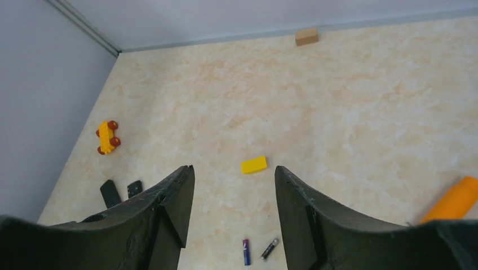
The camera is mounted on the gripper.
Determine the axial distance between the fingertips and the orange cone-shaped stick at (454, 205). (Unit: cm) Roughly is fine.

~6 centimetres

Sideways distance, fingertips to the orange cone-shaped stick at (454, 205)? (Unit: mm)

305 millimetres to the right

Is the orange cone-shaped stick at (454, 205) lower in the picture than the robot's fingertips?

Yes

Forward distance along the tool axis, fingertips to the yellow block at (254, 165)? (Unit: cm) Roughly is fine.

~19 centimetres

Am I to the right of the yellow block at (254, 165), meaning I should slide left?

No

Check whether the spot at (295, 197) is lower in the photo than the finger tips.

Yes

